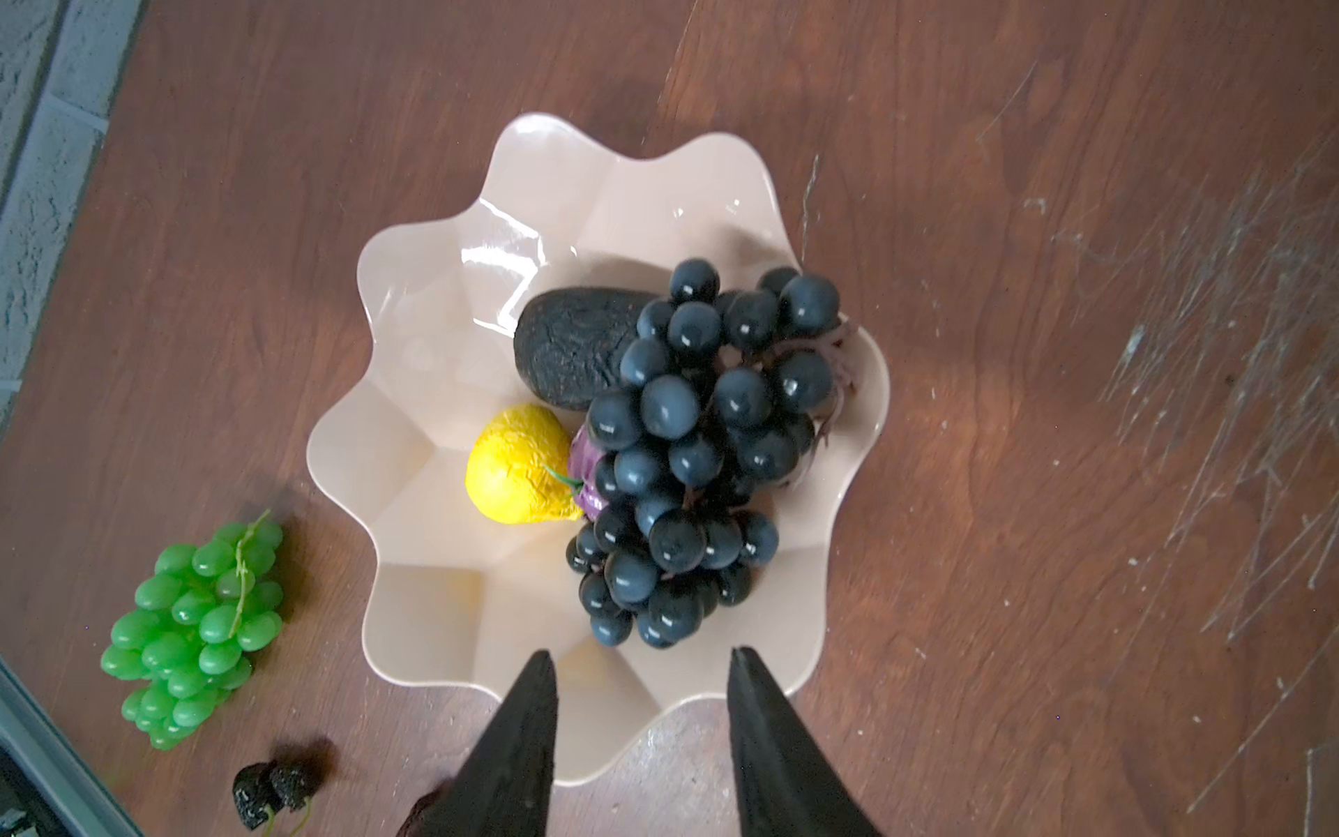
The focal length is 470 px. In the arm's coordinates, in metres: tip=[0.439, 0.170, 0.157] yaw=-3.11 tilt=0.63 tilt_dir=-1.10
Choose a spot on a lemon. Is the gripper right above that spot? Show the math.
Lemon: at (523, 443)
Where the gripper would land: (695, 590)
Error right in the image ≈ -0.084 m
Error up in the image ≈ 0.048 m
Image right, in the arm's axes = (cos(yaw), sin(yaw)) = (cos(-3.11), sin(-3.11)) = (-1.000, -0.032)
Image up, in the arm's axes = (-sin(yaw), cos(yaw)) = (0.032, -1.000)
Move = error right × image right + error up × image up = -0.084 × (-1.000, -0.032) + 0.048 × (0.032, -1.000) = (0.086, -0.045) m
Goal = tip + move = (0.439, 0.170) + (0.086, -0.045) = (0.525, 0.125) m
Distance to move = √(0.086² + (-0.045)²) = 0.097 m
Lined up (within 0.02 m)? 0.097 ≥ 0.02, so no
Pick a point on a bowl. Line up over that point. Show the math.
Bowl: at (579, 216)
Where the gripper would land: (695, 590)
Error right in the image ≈ -0.063 m
Error up in the image ≈ 0.152 m
Image right, in the arm's axes = (cos(yaw), sin(yaw)) = (cos(-3.11), sin(-3.11)) = (-1.000, -0.032)
Image up, in the arm's axes = (-sin(yaw), cos(yaw)) = (0.032, -1.000)
Move = error right × image right + error up × image up = -0.063 × (-1.000, -0.032) + 0.152 × (0.032, -1.000) = (0.068, -0.150) m
Goal = tip + move = (0.439, 0.170) + (0.068, -0.150) = (0.507, 0.020) m
Distance to move = √(0.068² + (-0.150)²) = 0.165 m
Lined up before the move (within 0.02 m)? 0.165 ≥ 0.02, so no
